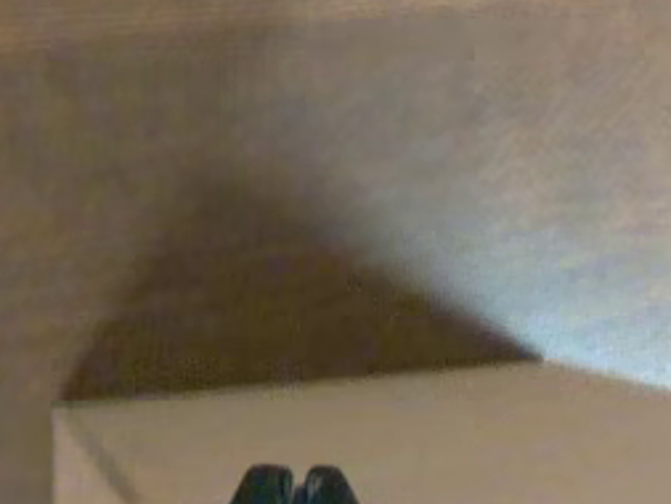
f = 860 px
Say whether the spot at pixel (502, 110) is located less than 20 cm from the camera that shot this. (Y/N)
N
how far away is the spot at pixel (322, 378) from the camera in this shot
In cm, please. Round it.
30 cm
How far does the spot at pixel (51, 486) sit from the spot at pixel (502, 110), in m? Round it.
0.21 m
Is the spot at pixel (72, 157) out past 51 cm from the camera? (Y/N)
N
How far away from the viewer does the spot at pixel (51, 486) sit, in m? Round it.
0.26 m
